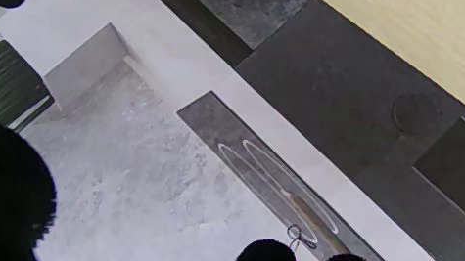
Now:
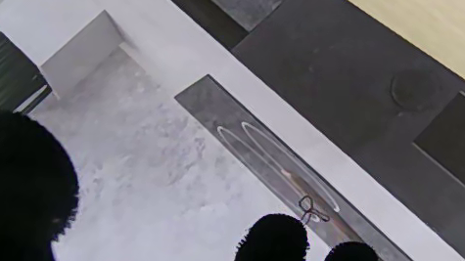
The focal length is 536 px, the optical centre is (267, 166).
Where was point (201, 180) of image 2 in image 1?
[200, 197]
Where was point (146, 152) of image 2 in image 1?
[146, 167]
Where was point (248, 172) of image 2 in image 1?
[247, 190]
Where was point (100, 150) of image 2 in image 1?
[100, 162]
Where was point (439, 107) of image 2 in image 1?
[440, 132]
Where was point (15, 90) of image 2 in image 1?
[17, 99]
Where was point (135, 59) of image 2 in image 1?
[139, 72]
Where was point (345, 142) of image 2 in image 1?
[345, 163]
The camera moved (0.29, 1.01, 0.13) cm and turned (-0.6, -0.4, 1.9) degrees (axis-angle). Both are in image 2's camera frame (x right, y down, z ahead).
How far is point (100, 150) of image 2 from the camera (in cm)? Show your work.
In image 1: (100, 162)
Lens distortion: small
Corrected for the turn = (100, 162) rotated by (0.6, 0.4, -1.9) degrees = (104, 162)
Shift in y = 162 − 150 = 12 px
Pixels from centre = 162 − 166 = -4 px
Depth = (focal length × move down − pixels from centre × move ahead) / shift = (536 × 1.01 − (-4) × 0.13) / 12 = (541.36 − (-0.52)) / 12 = 541.88 / 12 = 45.2 cm
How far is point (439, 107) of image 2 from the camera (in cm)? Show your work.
In image 1: (440, 132)
Lens distortion: small
Corrected for the turn = (440, 132) rotated by (0.6, 0.4, -1.9) degrees = (443, 120)
Shift in y = 120 − 107 = 13 px
Pixels from centre = 120 − 166 = -46 px
Depth = (focal length × move down − pixels from centre × move ahead) / shift = (536 × 1.01 − (-46) × 0.13) / 13 = (541.36 − (-5.98)) / 13 = 547.34 / 13 = 42.1 cm
